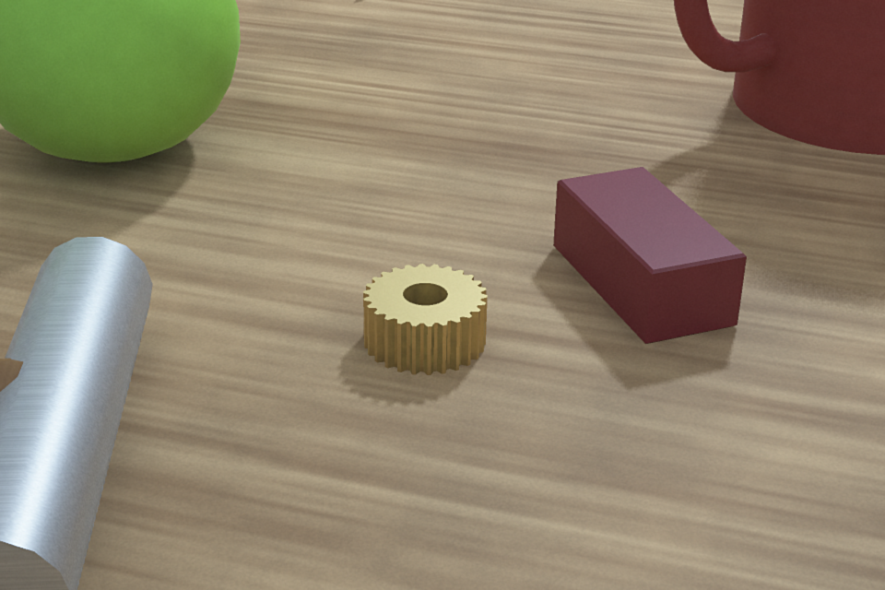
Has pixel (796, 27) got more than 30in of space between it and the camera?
Nope
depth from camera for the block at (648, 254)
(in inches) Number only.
13.8
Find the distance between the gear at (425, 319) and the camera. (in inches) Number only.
13.3
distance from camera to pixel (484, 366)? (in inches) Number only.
13.6
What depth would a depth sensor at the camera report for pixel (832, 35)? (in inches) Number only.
17.3
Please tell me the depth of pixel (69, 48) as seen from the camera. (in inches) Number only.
15.5
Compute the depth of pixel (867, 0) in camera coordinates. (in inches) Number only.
16.9
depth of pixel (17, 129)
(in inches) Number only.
16.4
